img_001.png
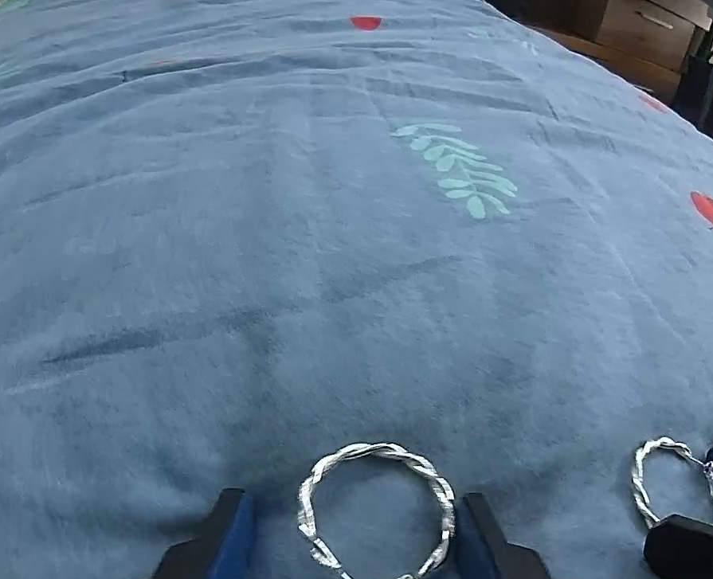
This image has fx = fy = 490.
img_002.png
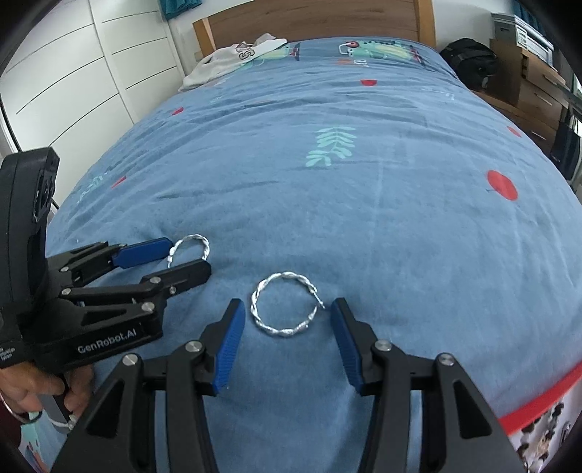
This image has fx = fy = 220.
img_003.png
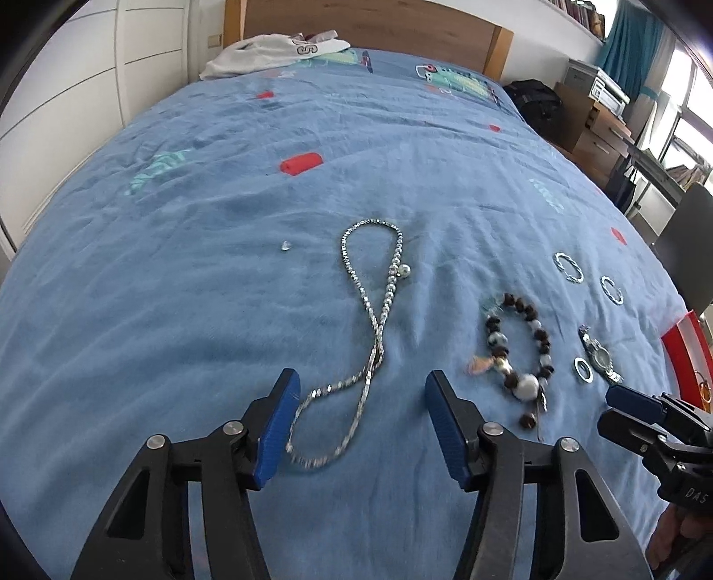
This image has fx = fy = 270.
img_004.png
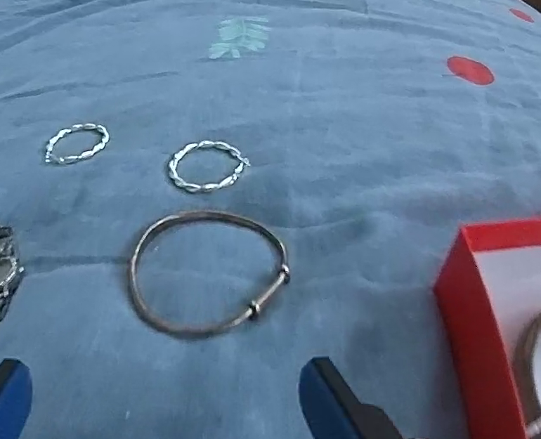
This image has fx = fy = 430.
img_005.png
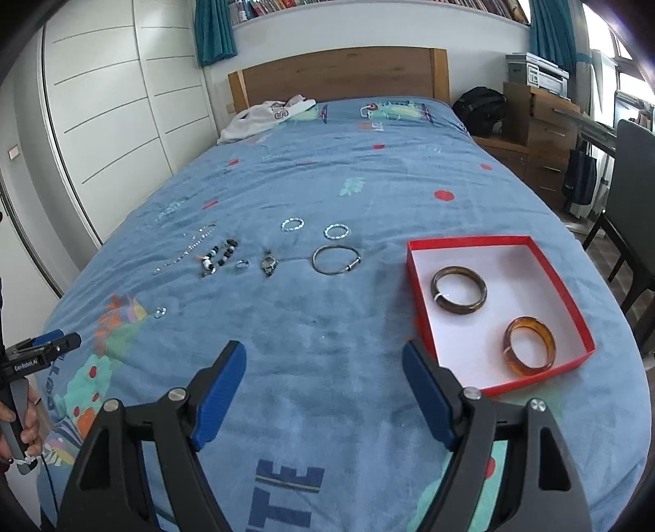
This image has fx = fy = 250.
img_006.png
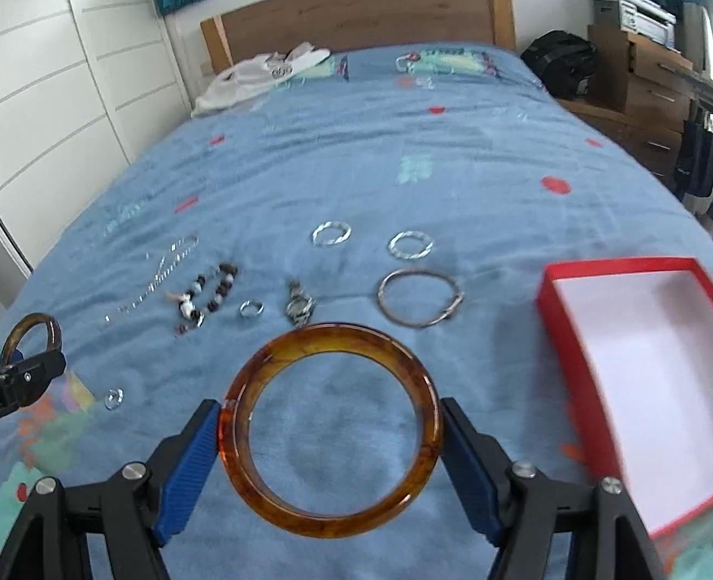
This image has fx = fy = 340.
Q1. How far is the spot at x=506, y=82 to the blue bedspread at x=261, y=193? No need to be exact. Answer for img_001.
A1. 28 cm

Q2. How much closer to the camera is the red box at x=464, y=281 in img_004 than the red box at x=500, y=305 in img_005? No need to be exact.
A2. 11 cm

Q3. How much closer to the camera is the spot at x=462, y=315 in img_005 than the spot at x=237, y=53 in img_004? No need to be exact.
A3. 7 cm

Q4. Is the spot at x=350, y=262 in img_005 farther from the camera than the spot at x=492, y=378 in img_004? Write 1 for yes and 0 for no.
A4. 1

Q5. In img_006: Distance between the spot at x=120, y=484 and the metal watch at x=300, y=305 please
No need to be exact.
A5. 23 cm

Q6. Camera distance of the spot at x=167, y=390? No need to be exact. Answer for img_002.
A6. 5 cm

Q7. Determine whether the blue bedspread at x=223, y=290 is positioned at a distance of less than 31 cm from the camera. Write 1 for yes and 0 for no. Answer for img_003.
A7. 1

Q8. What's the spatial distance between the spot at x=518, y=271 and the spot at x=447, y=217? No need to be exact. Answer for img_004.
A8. 5 cm

